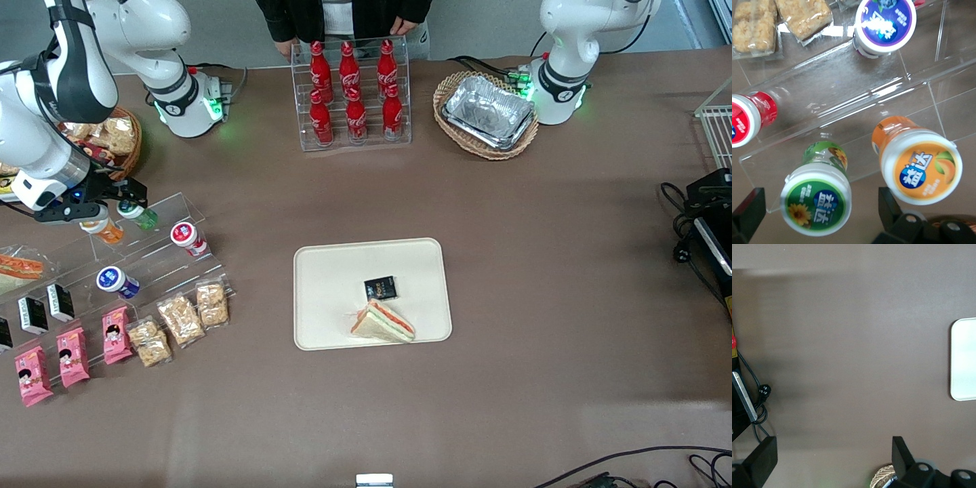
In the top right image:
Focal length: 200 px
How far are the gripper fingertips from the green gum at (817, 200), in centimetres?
1.3 cm.
